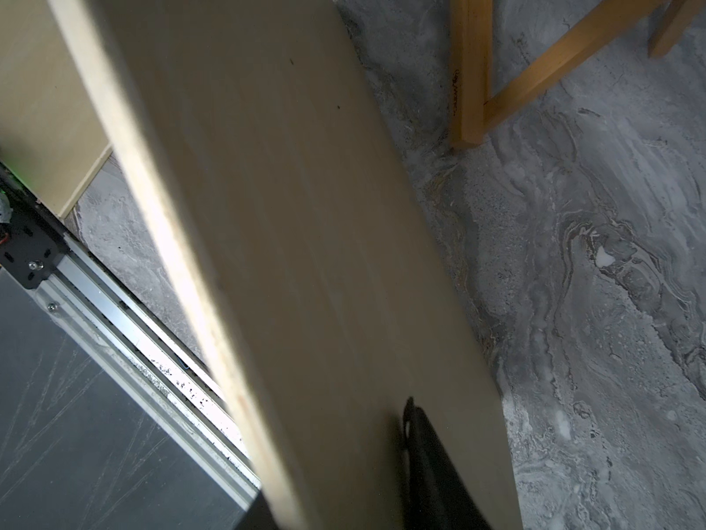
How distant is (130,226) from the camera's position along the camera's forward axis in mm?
360

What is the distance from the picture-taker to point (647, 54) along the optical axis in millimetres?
296

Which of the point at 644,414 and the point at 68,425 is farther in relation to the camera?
the point at 68,425

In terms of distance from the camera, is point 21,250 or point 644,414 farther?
point 21,250

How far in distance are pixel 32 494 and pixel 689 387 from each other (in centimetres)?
79.5

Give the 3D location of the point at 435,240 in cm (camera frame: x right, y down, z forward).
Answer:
(9.2, -2.6, 32.7)

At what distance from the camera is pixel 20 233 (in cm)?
36.6

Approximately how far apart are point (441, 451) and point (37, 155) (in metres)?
0.515

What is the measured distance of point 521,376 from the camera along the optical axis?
33.0 centimetres

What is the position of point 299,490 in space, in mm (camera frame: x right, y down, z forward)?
(-9, 37, 54)

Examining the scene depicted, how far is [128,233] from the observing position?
361mm

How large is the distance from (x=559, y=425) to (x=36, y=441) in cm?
63.3

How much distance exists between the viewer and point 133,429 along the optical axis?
38.0 cm

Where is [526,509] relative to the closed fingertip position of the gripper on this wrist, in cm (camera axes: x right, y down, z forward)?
(19.8, 21.7, 24.5)

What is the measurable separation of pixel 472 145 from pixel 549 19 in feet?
0.530

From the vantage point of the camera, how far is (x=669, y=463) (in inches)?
12.72

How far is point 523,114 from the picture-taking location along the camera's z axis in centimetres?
31.3

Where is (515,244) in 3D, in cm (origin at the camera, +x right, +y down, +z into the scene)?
(18.1, -2.1, 32.1)

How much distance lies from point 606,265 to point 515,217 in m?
0.113

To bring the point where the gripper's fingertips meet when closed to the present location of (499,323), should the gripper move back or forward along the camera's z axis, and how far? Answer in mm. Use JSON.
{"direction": "forward", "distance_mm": 233}

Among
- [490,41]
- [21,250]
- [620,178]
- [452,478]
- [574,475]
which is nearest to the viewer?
[452,478]

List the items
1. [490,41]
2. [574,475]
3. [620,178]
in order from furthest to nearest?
[574,475] > [620,178] > [490,41]

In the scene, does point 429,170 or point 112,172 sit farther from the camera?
point 112,172

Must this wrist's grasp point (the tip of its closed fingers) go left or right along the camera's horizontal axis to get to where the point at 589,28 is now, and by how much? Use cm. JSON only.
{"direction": "right", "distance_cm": 14.8}

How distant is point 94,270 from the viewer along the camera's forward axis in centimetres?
37.3

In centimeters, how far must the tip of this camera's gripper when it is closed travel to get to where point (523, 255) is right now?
29.7

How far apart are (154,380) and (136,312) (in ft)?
0.262
